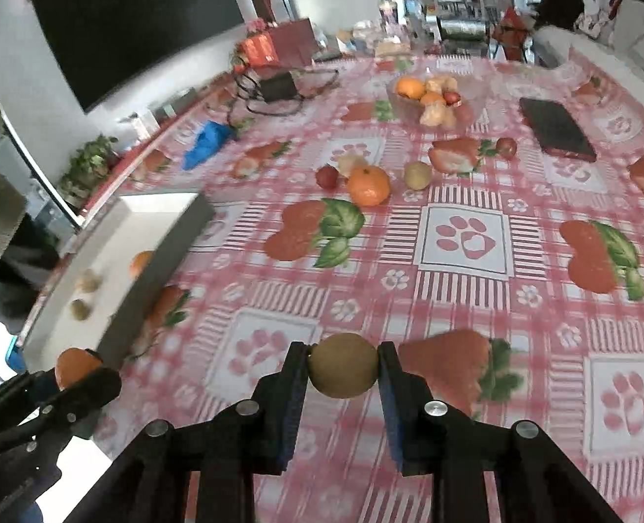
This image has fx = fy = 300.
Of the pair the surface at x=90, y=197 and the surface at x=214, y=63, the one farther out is the surface at x=214, y=63.
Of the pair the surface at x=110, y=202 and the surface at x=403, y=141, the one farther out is the surface at x=110, y=202.
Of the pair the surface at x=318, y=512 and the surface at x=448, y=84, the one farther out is the surface at x=448, y=84.
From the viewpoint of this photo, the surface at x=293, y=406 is nine centimetres away.
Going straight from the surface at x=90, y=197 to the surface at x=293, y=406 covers one hundred ninety centimetres.
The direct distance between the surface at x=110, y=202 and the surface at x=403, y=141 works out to forty-five centimetres.
